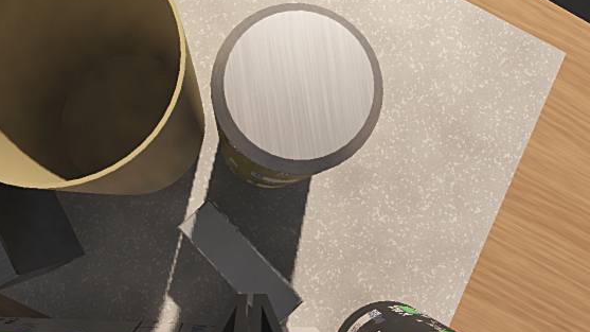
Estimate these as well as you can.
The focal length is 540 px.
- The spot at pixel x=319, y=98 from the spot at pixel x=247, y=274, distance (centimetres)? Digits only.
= 11
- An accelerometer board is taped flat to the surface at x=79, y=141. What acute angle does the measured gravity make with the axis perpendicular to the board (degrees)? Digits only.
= 0
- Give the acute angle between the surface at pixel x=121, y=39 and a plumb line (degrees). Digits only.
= 1
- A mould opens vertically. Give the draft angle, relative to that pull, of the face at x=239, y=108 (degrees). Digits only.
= 90
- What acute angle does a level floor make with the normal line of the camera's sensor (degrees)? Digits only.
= 82
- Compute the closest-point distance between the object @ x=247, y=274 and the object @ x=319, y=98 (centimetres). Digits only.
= 2
